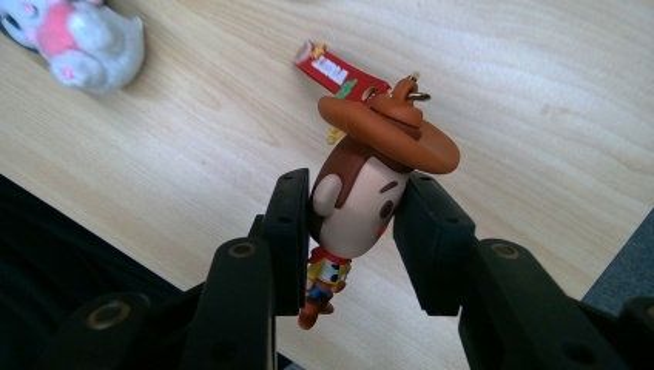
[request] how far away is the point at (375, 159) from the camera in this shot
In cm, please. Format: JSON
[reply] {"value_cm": 8.8}
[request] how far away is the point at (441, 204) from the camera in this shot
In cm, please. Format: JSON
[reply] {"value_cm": 8.3}
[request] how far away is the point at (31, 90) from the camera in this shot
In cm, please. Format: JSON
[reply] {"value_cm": 25.2}
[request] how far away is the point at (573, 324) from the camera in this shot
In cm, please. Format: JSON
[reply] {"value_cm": 5.1}
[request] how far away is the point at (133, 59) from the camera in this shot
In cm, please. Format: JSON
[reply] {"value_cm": 21.8}
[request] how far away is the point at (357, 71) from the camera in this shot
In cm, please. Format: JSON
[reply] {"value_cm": 20.1}
